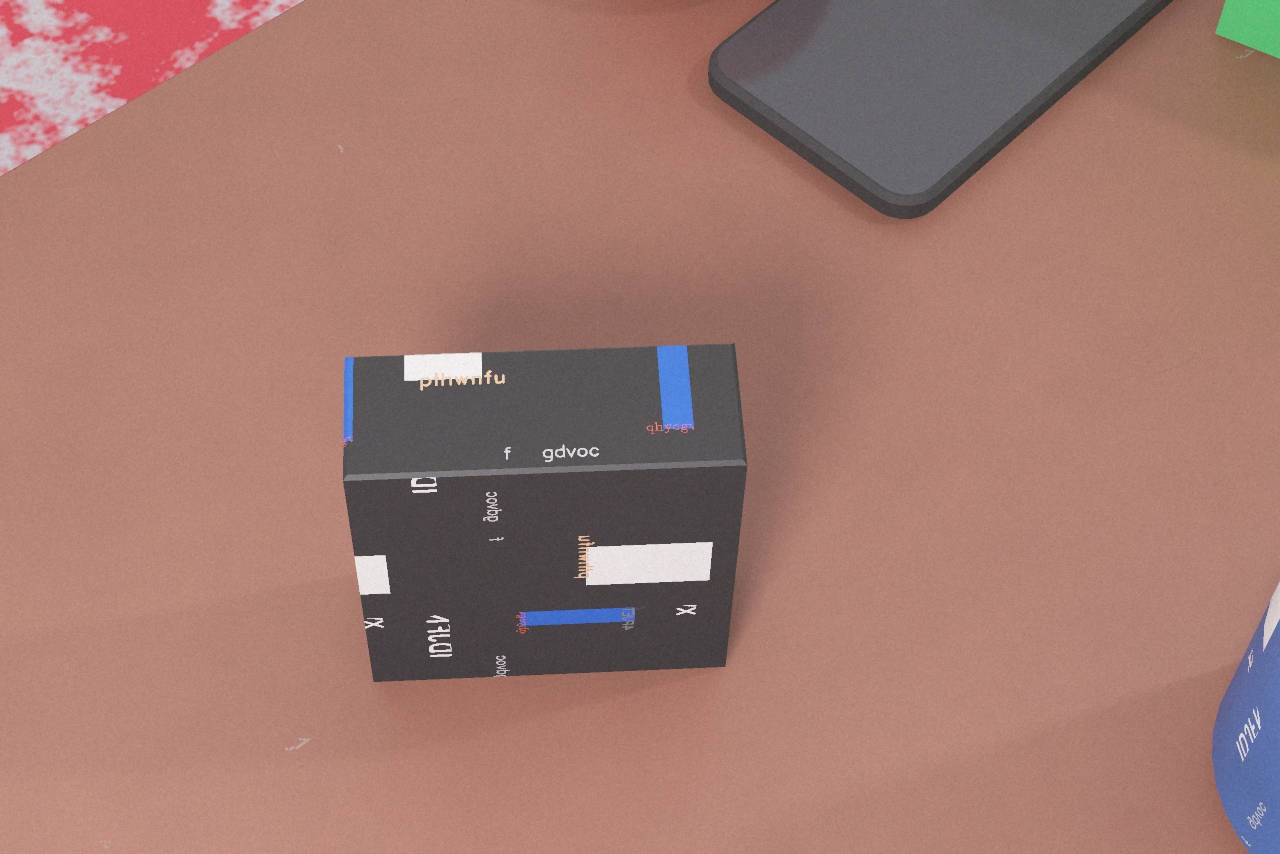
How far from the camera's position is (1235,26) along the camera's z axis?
60.2 cm

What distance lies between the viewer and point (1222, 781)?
0.478m

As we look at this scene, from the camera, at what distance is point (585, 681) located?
0.499 m

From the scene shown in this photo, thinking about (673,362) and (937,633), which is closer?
(673,362)

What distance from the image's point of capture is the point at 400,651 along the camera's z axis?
48.7 centimetres

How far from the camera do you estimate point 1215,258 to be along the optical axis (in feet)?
1.860

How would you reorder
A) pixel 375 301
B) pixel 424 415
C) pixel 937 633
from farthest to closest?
1. pixel 375 301
2. pixel 937 633
3. pixel 424 415

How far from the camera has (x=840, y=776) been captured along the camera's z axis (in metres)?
0.488

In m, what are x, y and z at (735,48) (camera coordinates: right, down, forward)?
(0.024, -0.095, 0.591)

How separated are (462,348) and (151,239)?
8.2cm

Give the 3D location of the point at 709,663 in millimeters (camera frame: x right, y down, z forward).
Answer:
(15, 50, 499)

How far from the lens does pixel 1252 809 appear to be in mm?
465

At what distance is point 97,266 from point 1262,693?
0.284 m

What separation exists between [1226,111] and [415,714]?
259 mm

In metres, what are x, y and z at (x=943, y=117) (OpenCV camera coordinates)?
(0.075, -0.076, 0.579)

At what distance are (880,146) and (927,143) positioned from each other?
0.038ft

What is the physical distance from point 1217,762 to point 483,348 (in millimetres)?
189

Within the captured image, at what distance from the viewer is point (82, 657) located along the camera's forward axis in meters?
0.500

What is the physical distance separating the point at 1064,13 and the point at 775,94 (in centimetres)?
8.0

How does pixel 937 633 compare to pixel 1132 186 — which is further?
pixel 1132 186

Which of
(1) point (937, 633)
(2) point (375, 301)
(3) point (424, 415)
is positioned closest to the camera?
(3) point (424, 415)

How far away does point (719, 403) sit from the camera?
0.443 m

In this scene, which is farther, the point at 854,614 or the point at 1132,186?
the point at 1132,186
